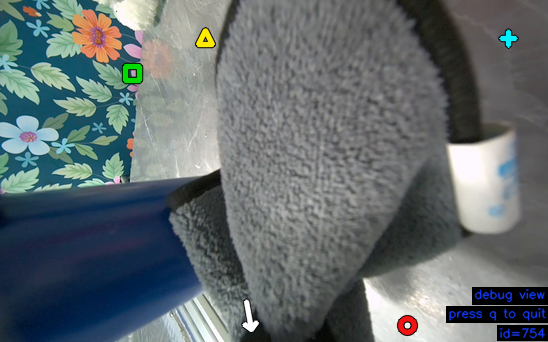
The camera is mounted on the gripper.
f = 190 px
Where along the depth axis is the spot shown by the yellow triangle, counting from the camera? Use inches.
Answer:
11.8 inches.
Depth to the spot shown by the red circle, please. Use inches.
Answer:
5.2 inches.
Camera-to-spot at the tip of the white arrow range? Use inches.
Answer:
2.6 inches.
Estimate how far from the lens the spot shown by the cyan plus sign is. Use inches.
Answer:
4.1 inches.
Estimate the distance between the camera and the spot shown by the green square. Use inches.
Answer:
21.5 inches.
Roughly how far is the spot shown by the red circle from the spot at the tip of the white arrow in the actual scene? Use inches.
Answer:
4.9 inches.
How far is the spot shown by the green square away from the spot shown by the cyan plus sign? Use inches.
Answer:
28.8 inches.
